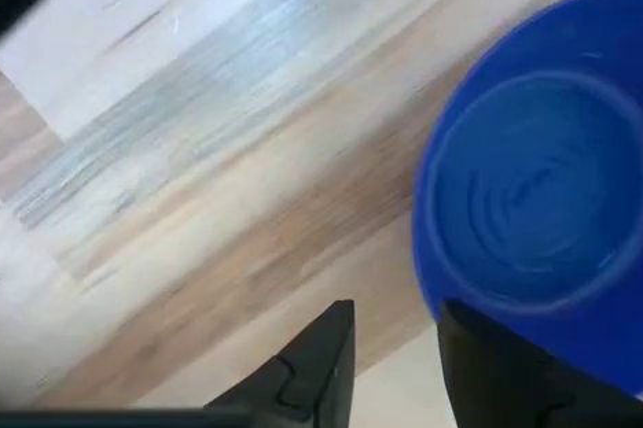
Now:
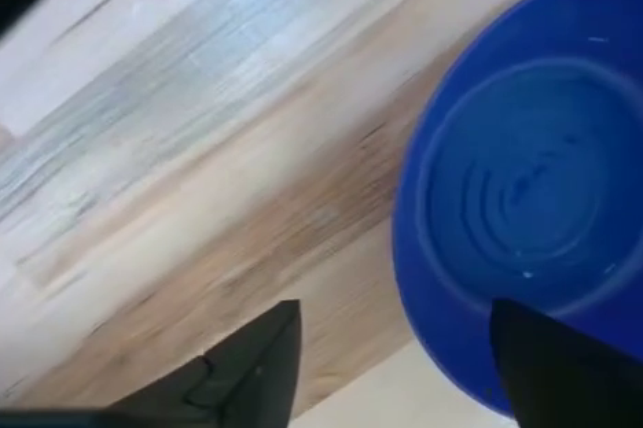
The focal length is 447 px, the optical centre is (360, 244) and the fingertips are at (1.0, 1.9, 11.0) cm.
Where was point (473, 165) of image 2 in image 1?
[480, 167]
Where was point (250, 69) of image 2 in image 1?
[280, 78]
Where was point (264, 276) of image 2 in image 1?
[287, 269]
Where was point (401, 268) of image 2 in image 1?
[417, 258]
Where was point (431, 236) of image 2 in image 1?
[440, 233]
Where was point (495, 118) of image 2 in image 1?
[499, 125]
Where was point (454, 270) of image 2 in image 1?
[462, 265]
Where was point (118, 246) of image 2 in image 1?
[152, 241]
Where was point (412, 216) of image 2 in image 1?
[426, 212]
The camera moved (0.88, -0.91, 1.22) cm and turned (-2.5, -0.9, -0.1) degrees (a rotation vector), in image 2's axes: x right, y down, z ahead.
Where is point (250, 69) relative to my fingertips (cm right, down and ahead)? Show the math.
Match in image 1: (280, 78)
Lens distortion: small
Without the rotation = (280, 78) rotated by (2.5, 0.9, 0.1) degrees = (286, 56)
Disparity in x = 286 - 250 = 36 px
Pixels from centre = 286 - 360 = -74 px
Depth = (focal length * move right - pixels from centre * move ahead) / disparity = (447 * 0.88 - (-74) * 1.22) / 36 = (393.36 - (-90.28)) / 36 = 483.64 / 36 = 13.4 cm
Right of the camera = (x - centre x) * depth / focal length = (250 - 360) * 13.4 / 447 = -3.3 cm
Down from the camera = (y - centre y) * depth / focal length = (69 - 244) * 13.4 / 447 = -5.2 cm
Offset = (right, down, depth) - fingertips = (-3.3, -5.2, 13.4) - (1.0, 1.9, 11.0) = (-4.3, -7.1, 2.4) cm
Between the fingers? no
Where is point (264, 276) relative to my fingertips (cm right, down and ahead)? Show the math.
Match in image 1: (287, 269)
Lens distortion: small
Without the rotation = (287, 269) rotated by (2.5, 0.9, 0.1) degrees = (294, 249)
Disparity in x = 294 - 264 = 30 px
Pixels from centre = 294 - 360 = -66 px
Depth = (focal length * move right - pixels from centre * move ahead) / disparity = (447 * 0.88 - (-66) * 1.22) / 30 = (393.36 - (-80.52)) / 30 = 473.88 / 30 = 15.8 cm
Right of the camera = (x - centre x) * depth / focal length = (264 - 360) * 15.8 / 447 = -3.4 cm
Down from the camera = (y - centre y) * depth / focal length = (276 - 244) * 15.8 / 447 = 1.1 cm
Offset = (right, down, depth) - fingertips = (-3.4, 1.1, 15.8) - (1.0, 1.9, 11.0) = (-4.4, -0.8, 4.8) cm
Between the fingers? no
